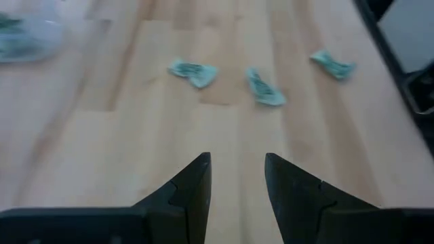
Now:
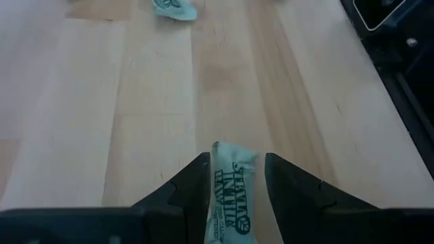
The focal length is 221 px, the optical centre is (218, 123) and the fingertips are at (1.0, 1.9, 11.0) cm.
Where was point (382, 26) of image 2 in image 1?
[430, 112]
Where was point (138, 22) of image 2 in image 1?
[244, 105]
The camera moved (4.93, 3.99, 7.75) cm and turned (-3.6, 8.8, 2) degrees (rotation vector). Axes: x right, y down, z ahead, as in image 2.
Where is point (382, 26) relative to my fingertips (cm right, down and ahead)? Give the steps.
Match in image 1: (430, 112)
Lens distortion: small
Corrected for the turn = (430, 112) rotated by (3.6, -8.8, -2) degrees = (373, 94)
Parallax in y = 94 - 26 = 68 px
Pixels from centre = 94 - 123 = -29 px
Depth = (focal length * move down - pixels from centre * move ahead) / parallax = (221 * 3.99 - (-29) * 7.75) / 68 = (881.79 - (-224.75)) / 68 = 1106.54 / 68 = 16.3 cm
Right of the camera ~ 12.3 cm
Down from the camera ~ -7.3 cm
From the fingertips = (right, down, depth) - fingertips = (12.3, -7.3, 16.3) - (1.0, 1.9, 11.0) = (11.3, -9.2, 5.3) cm
Would closing now pinch that exact spot? no
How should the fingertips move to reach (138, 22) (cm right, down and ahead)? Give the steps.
Match in image 1: (244, 105)
Lens distortion: small
Corrected for the turn = (244, 105) rotated by (3.6, -8.8, -2) degrees = (209, 91)
Parallax in x = 209 - 138 = 71 px
Pixels from centre = 209 - 218 = -9 px
Depth = (focal length * move right - pixels from centre * move ahead) / parallax = (221 * 4.93 - (-9) * 7.75) / 71 = (1089.53 - (-69.75)) / 71 = 1159.28 / 71 = 16.3 cm
Right of the camera ~ -6.0 cm
Down from the camera ~ -7.6 cm
From the fingertips = (right, down, depth) - fingertips = (-6.0, -7.6, 16.3) - (1.0, 1.9, 11.0) = (-7.0, -9.5, 5.3) cm
Would closing now pinch that exact spot? no
